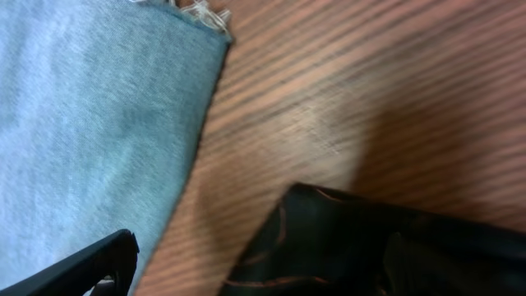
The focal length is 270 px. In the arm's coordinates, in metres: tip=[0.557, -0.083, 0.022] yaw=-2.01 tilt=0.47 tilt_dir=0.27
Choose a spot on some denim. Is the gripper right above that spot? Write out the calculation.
Denim: pixel (110, 62)
Where the gripper would land: (277, 222)
Gap right in the image: about -0.088 m
Gap up in the image: about 0.074 m
Image right, in the arm's axes = (cos(yaw), sin(yaw)) = (cos(-2.01), sin(-2.01)) = (-0.425, -0.905)
Image up, in the arm's axes = (-sin(yaw), cos(yaw)) = (0.905, -0.425)
Move = gap right * image right + gap up * image up = -0.088 * (-0.425, -0.905) + 0.074 * (0.905, -0.425) = (0.104, 0.048) m
Target = tip + move = (0.557, -0.083) + (0.104, 0.048) = (0.661, -0.035) m
Length of the move = sqrt(0.104^2 + 0.048^2) = 0.115 m
Lined up (within 0.02 m)? 0.115 >= 0.02, so no
